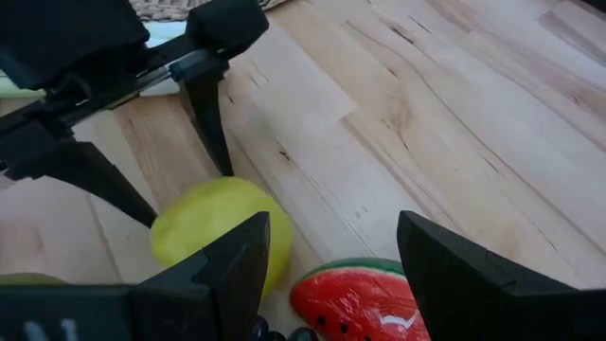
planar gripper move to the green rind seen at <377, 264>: 0.03 m right; 0.05 m down
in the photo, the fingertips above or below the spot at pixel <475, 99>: below
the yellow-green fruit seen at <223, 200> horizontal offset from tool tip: 0.06 m left
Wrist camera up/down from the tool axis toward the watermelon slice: down
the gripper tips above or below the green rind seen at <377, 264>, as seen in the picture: above
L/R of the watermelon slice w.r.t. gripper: right
